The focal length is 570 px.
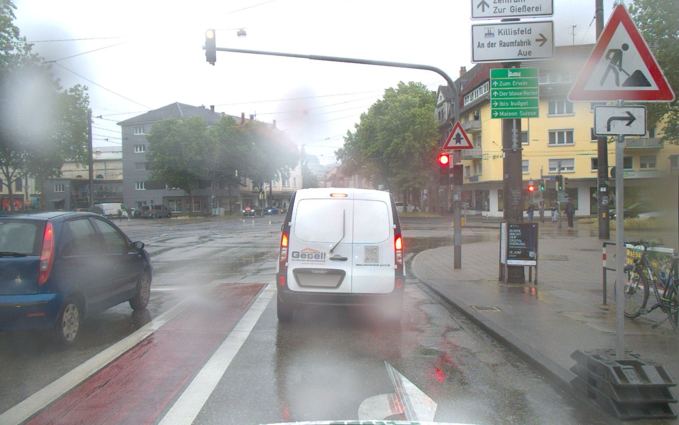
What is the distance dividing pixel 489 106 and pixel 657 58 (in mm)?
7995

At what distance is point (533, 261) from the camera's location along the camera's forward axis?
12.1 m

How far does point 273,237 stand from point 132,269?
2.12 m

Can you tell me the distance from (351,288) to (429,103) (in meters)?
6.40

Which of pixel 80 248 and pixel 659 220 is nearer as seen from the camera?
pixel 80 248

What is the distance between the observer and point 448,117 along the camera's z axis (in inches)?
499

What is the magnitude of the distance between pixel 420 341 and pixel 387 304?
605 mm

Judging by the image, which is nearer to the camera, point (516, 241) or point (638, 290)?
point (638, 290)

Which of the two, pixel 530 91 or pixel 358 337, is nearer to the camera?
pixel 358 337

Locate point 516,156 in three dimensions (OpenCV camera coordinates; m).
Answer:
(3.69, -1.07, 12.28)

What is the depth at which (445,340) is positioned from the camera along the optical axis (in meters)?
7.22

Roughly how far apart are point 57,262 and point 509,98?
9.17 metres

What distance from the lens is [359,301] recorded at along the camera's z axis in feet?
24.2

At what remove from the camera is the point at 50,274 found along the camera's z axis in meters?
6.00

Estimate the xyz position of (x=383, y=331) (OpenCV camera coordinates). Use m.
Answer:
(0.50, 1.50, 7.36)

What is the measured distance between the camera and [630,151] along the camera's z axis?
180 feet

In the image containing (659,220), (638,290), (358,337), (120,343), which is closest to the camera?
(120,343)

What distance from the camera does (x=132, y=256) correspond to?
26.7ft

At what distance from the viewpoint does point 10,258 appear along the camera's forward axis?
5947 mm

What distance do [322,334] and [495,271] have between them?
862 centimetres

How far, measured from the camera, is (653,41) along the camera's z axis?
14.3 feet

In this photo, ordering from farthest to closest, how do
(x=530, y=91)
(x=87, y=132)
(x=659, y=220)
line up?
(x=87, y=132) > (x=659, y=220) > (x=530, y=91)

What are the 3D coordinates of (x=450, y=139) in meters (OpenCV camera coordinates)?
(2.85, -1.80, 15.37)
